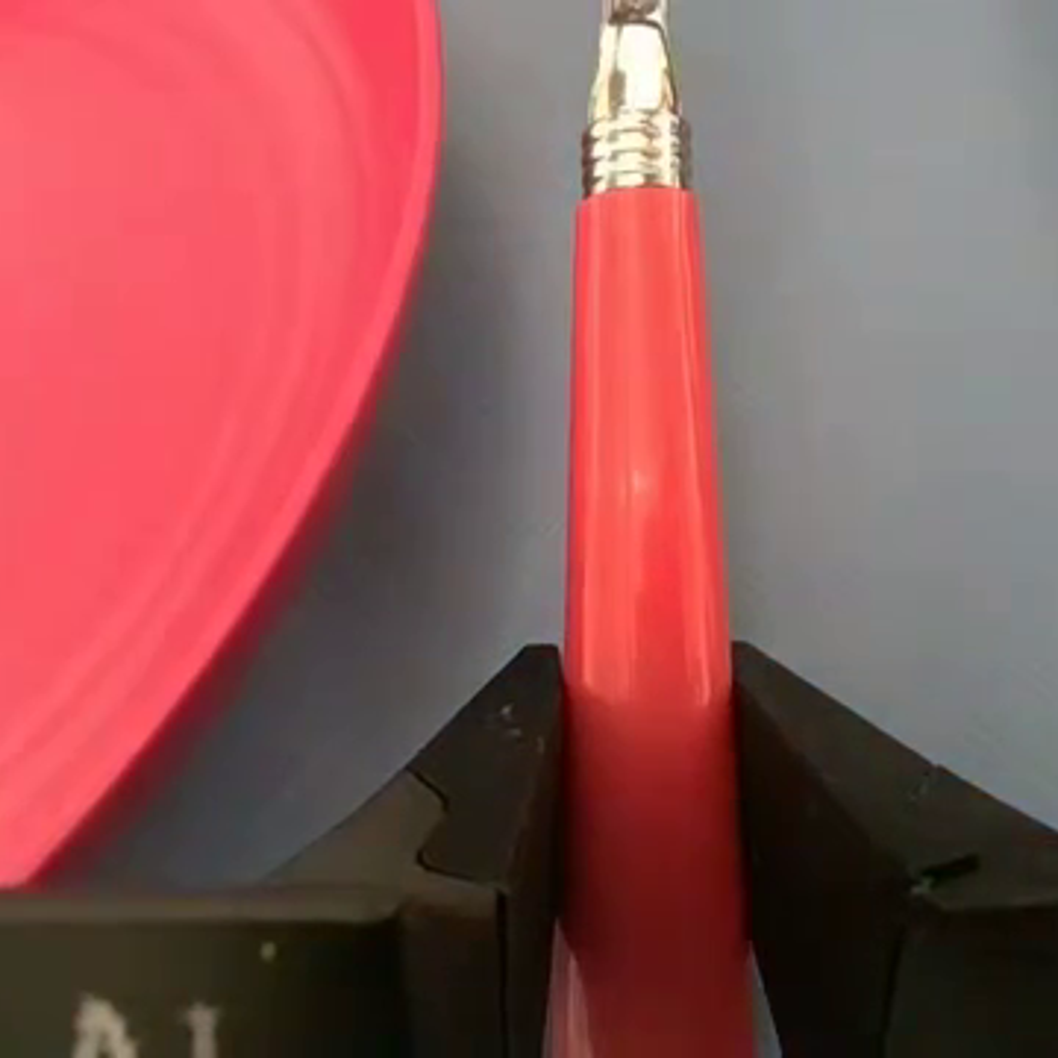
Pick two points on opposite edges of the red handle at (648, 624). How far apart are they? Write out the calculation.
Actual size ≈ 1.6 cm
Edges: (568, 630), (727, 620)
Apparent size = √((727 - 568)² + (630 - 620)²) = 159 px
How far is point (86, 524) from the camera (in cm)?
12.3
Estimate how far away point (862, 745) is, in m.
0.08
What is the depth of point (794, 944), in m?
0.08
